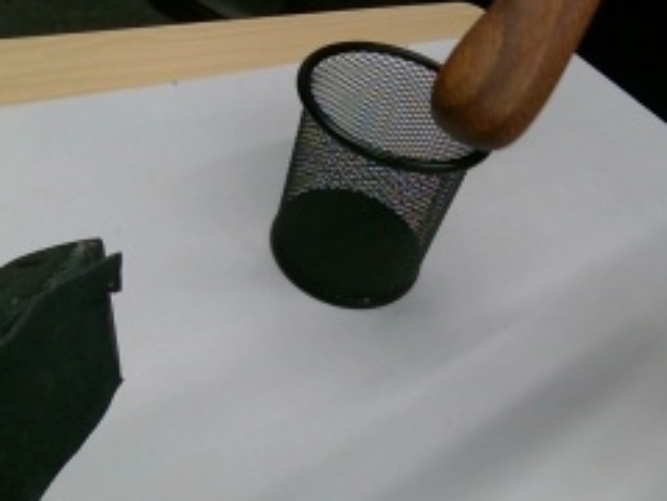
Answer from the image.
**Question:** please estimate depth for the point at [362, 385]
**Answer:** Approximately 27.6 centimetres.

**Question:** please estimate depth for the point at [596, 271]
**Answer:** Approximately 36.8 centimetres.

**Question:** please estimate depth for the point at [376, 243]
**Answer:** Approximately 27.5 centimetres.

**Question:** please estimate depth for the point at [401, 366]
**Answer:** Approximately 28.9 centimetres.

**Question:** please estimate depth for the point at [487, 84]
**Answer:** Approximately 15.6 centimetres.

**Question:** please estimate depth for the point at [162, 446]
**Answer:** Approximately 23.8 centimetres.

